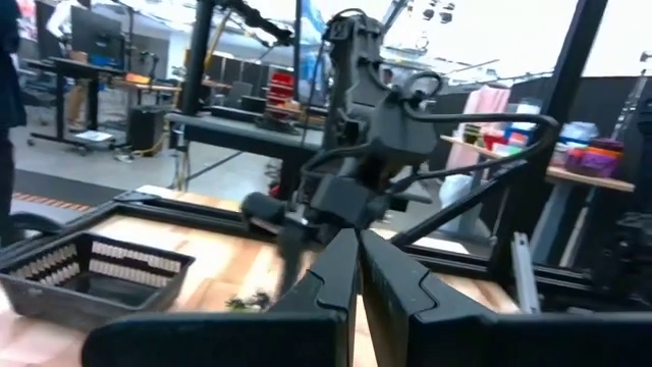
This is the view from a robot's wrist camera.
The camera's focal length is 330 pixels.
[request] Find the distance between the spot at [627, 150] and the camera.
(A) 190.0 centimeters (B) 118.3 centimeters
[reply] (A)
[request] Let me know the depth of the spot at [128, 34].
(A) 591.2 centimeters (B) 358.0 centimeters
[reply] (B)
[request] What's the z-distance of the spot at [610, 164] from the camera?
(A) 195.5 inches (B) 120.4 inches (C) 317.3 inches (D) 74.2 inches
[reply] (D)
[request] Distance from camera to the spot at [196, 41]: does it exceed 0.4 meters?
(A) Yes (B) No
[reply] (A)
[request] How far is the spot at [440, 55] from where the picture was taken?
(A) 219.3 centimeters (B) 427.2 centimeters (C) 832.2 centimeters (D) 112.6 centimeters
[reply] (B)
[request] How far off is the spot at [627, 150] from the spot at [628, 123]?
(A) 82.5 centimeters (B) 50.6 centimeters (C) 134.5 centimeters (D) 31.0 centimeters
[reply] (B)
